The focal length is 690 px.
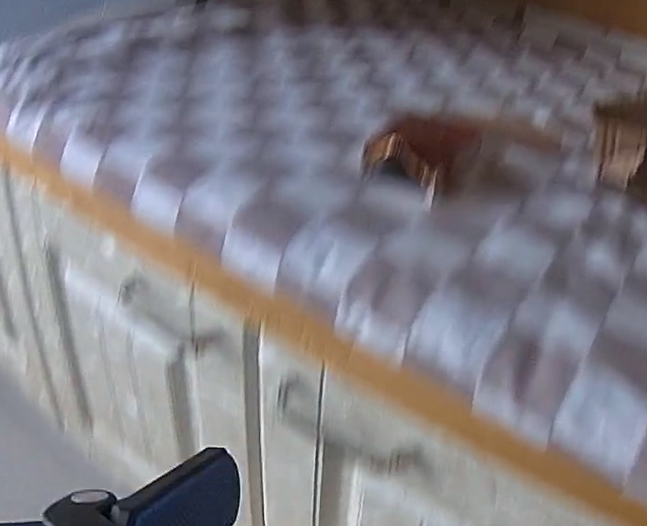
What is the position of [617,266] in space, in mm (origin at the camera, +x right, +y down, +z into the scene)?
(170, 1, 373)

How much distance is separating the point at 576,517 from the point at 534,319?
0.418 feet

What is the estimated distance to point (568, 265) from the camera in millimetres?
367

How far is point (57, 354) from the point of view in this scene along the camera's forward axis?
74.2 cm

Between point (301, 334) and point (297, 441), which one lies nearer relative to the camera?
point (301, 334)

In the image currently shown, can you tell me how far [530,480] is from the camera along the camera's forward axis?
32.8cm

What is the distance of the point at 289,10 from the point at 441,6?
0.231 metres

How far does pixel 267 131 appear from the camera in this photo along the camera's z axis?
476 millimetres

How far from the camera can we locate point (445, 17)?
0.799m

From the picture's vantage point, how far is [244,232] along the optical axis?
0.379m

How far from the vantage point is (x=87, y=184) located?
0.451 m

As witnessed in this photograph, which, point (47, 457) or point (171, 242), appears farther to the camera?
point (47, 457)

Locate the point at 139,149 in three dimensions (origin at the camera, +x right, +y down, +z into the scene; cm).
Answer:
(-12.4, -7.5, 44.1)

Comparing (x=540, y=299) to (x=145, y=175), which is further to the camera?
(x=145, y=175)

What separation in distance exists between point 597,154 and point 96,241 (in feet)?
1.330

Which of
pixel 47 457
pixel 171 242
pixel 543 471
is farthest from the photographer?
pixel 47 457

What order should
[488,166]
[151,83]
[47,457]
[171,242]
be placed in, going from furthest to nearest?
[47,457], [151,83], [488,166], [171,242]

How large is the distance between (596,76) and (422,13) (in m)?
0.241

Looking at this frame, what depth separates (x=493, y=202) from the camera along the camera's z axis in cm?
41.9

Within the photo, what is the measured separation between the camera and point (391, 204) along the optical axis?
40.6 cm

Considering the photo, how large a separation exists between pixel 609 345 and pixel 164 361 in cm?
38.3

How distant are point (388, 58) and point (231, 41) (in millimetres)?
154

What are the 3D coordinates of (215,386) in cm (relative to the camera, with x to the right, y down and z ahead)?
(-8.8, 9.6, 53.6)
